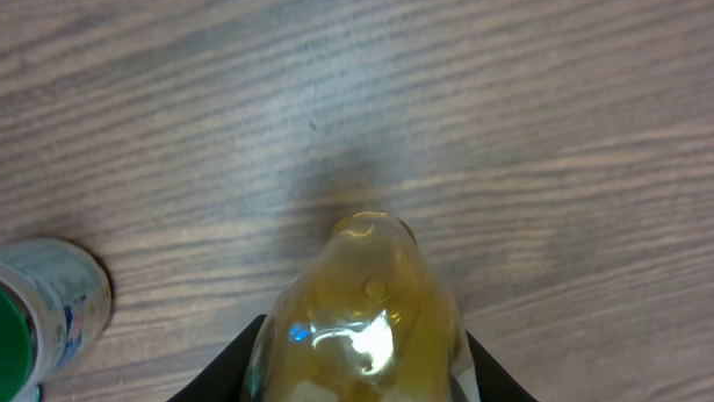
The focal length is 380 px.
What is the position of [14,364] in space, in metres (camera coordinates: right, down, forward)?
(-0.131, 0.062, 0.141)

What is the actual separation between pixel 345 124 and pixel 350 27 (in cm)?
5.3

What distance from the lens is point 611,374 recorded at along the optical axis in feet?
0.795

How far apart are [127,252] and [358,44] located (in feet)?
0.571

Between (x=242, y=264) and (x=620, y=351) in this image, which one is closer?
(x=242, y=264)

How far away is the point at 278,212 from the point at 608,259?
8.08 inches

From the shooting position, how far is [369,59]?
211 mm

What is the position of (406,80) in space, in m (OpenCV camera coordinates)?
(0.028, -0.068, 0.214)

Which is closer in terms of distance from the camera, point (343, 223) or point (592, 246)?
point (343, 223)

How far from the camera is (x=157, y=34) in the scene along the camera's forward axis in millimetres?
200

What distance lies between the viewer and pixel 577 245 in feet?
0.761

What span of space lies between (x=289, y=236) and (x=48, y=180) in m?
0.134

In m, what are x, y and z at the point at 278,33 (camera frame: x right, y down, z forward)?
(-0.043, -0.091, 0.206)

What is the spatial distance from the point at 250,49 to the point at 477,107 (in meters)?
0.132

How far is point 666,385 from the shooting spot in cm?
24.6

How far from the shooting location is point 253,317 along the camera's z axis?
0.219 meters

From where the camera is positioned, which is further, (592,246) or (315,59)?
(592,246)

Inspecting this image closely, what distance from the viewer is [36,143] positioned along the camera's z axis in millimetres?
200

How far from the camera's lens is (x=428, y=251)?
225 millimetres

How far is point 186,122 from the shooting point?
20.6 cm
